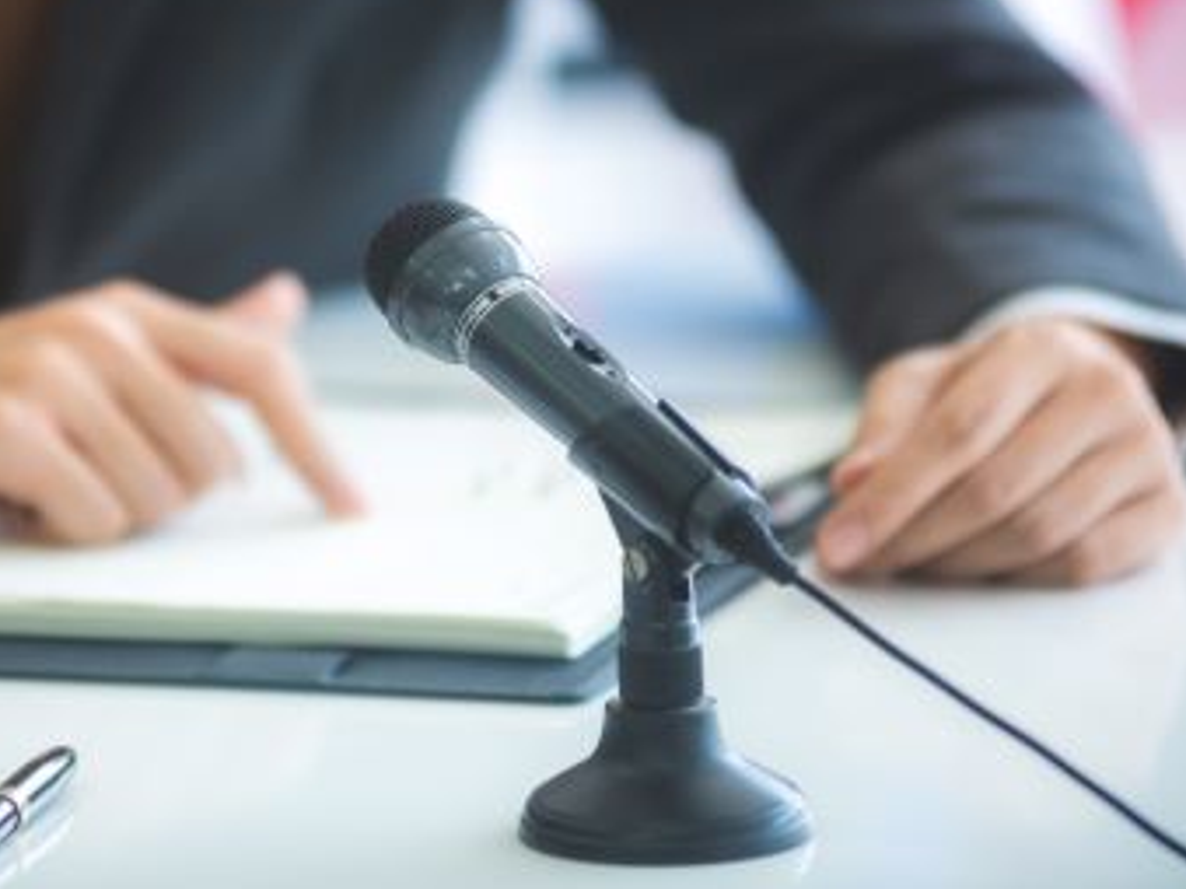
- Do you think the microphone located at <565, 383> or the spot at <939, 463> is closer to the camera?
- Looks like the microphone located at <565, 383>.
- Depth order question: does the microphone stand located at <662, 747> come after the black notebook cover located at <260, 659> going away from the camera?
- nope
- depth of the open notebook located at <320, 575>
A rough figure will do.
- Its depth is about 110 cm.
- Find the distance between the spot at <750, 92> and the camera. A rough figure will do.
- Close to 151 cm.
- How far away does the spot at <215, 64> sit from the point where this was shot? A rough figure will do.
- Close to 156 cm.
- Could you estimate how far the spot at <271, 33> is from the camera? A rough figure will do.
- That's 157 cm.
